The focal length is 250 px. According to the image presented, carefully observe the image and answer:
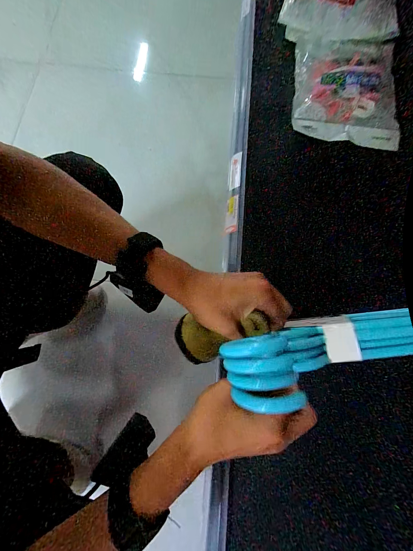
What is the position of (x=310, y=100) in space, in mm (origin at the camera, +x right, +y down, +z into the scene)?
(277, -466, 657)

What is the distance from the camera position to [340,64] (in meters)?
0.72

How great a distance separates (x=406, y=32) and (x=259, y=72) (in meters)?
0.43

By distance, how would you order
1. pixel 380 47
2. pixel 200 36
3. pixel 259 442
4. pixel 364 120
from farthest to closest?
pixel 380 47, pixel 364 120, pixel 200 36, pixel 259 442

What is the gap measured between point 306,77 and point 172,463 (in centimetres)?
95.3

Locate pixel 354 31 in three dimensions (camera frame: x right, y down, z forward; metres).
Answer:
(0.458, -0.754, 0.762)

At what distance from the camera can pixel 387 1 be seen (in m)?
0.71

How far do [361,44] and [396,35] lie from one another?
9.1 cm

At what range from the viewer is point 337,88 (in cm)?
67.7

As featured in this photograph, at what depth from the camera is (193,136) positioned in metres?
0.79

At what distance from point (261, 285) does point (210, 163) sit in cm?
73.8

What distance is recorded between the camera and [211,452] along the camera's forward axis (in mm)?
223

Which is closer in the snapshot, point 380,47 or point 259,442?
point 259,442

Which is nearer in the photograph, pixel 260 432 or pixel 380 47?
pixel 260 432

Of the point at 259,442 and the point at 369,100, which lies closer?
the point at 259,442

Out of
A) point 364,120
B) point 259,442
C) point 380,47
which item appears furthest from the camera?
point 380,47

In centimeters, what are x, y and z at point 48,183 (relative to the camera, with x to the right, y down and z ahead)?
(-16.4, -9.5, 25.5)

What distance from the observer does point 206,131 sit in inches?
30.79

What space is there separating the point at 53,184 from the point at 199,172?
2.320ft

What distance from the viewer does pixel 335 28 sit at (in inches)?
30.97

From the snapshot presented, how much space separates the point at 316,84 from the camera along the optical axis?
0.70 meters

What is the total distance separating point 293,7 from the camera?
802 millimetres

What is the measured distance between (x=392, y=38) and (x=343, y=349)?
1.02 m
